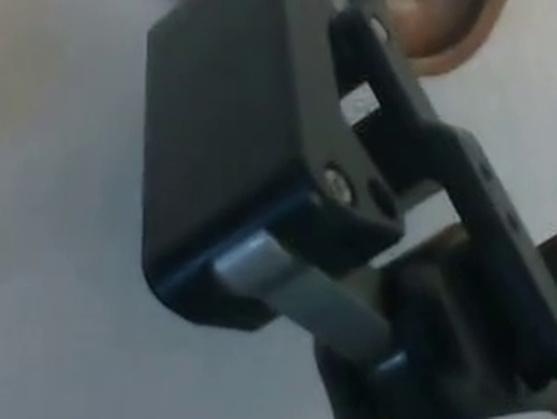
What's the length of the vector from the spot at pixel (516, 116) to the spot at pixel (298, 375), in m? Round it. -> 0.13
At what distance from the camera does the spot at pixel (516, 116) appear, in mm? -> 356
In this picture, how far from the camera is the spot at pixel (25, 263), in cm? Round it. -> 37
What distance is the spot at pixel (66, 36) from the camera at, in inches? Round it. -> 13
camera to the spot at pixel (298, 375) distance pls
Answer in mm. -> 412
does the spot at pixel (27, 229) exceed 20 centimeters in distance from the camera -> yep
